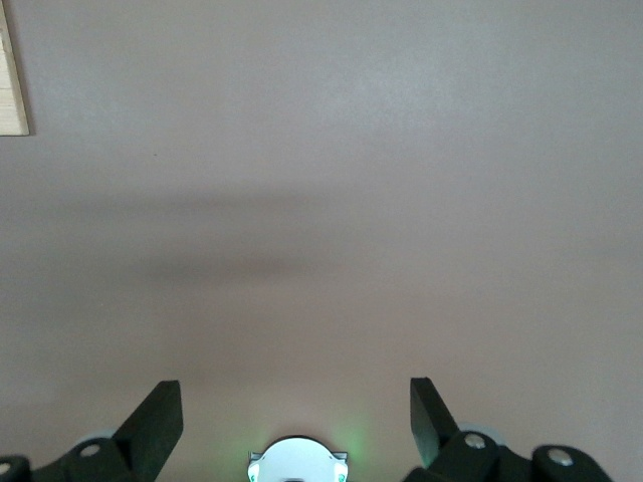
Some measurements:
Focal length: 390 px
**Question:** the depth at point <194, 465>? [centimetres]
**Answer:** 74.4

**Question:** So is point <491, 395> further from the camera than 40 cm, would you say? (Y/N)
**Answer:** Y

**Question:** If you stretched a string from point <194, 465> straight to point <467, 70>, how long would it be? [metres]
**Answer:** 0.841

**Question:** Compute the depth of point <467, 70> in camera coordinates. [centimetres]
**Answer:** 55.9

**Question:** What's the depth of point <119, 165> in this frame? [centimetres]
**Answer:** 59.3

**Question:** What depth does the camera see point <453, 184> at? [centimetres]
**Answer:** 60.2

